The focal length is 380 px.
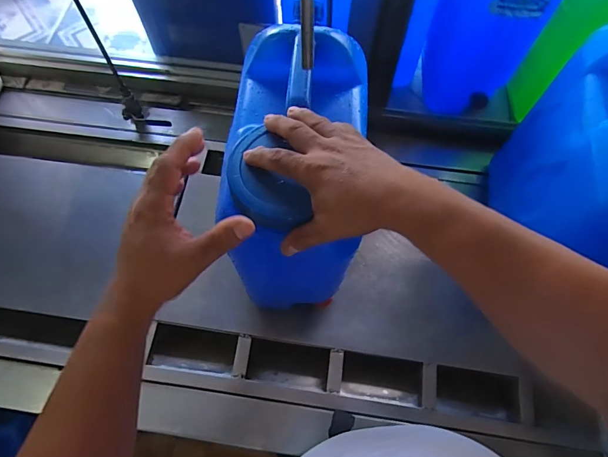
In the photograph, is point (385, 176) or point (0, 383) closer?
point (385, 176)

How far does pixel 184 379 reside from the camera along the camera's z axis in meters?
0.69

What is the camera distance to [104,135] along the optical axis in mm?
906

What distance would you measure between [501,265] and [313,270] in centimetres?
43.3

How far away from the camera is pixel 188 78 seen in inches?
37.15

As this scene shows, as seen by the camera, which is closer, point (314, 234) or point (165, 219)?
point (165, 219)

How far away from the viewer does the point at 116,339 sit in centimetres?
29.3

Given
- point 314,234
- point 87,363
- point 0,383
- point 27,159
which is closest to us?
point 87,363

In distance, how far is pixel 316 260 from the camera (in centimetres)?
68.6

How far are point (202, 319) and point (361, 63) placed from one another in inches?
21.03

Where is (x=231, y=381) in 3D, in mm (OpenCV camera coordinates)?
(-132, 279, 703)

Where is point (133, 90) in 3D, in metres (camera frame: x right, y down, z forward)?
(-0.429, -0.347, 0.969)

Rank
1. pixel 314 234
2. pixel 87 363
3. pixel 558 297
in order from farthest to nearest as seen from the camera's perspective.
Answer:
pixel 314 234 → pixel 87 363 → pixel 558 297

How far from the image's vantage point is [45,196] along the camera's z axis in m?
0.89

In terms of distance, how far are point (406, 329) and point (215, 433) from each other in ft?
1.31

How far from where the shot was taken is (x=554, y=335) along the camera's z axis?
0.840ft

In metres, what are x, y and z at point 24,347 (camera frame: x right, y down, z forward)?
(-0.556, 0.237, 0.768)

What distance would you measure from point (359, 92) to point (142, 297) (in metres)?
0.39

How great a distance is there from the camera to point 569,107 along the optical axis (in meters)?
0.58

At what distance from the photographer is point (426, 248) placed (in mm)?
304

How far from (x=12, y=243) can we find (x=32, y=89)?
1.414ft

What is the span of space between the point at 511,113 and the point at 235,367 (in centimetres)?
88.4
